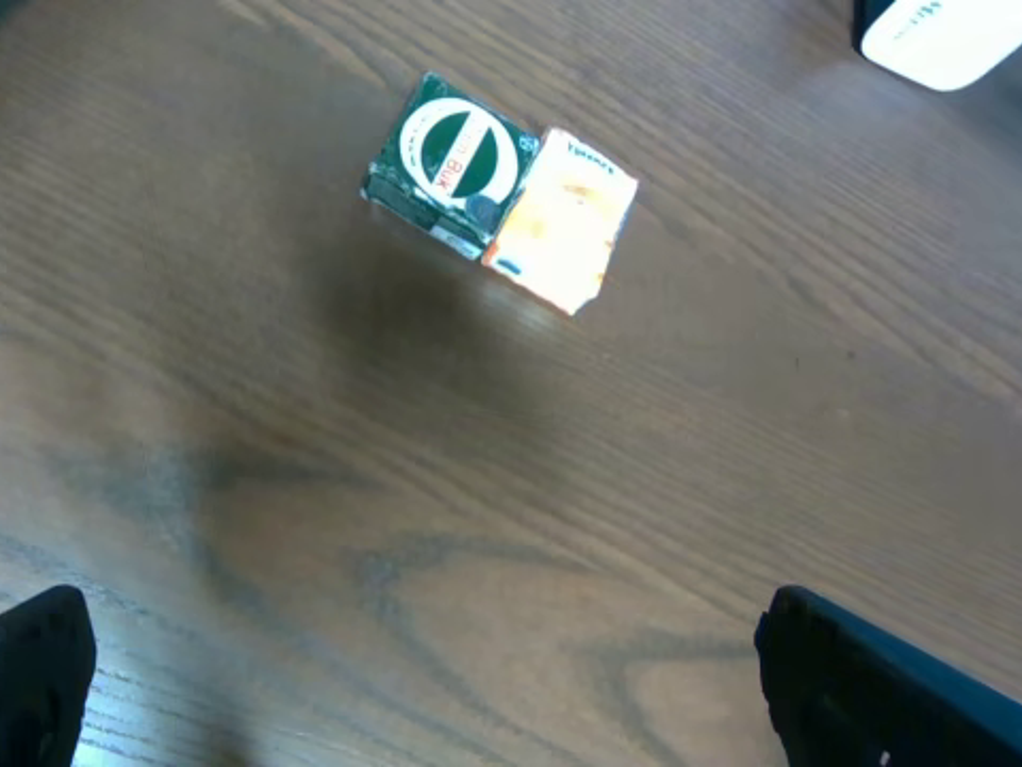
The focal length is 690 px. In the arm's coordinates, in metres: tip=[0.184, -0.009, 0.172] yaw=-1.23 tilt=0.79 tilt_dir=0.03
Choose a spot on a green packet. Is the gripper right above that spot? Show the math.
Green packet: at (454, 158)
Spot straight below the gripper: (274, 600)
Offset right in the image ≈ 0.065 m
Offset up in the image ≈ 0.188 m
Image right, in the arm's axes = (cos(yaw), sin(yaw)) = (cos(-1.23), sin(-1.23)) = (0.334, -0.942)
Image up, in the arm's axes = (-sin(yaw), cos(yaw)) = (0.942, 0.334)
Move = offset right × image right + offset up × image up = 0.065 × (0.334, -0.942) + 0.188 × (0.942, 0.334) = (0.199, 0.002) m
New position = tip + move = (0.184, -0.009) + (0.199, 0.002) = (0.383, -0.007) m
Length of the move = √(0.199² + 0.002²) = 0.199 m
Lined up (within 0.02 m)? 0.199 ≥ 0.02, so no
